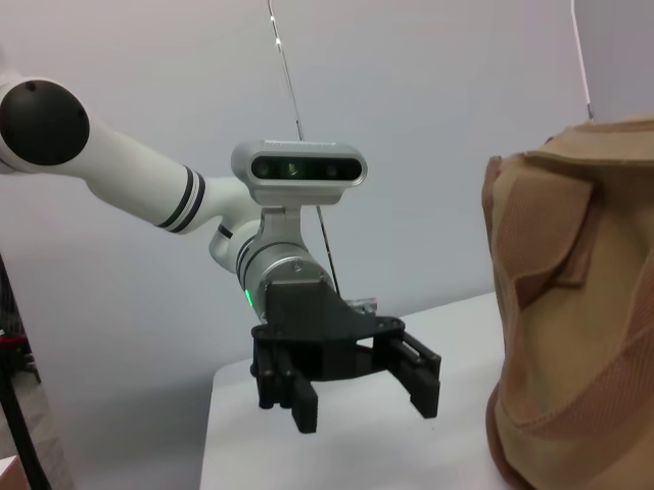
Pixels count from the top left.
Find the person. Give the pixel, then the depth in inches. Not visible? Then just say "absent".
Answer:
absent
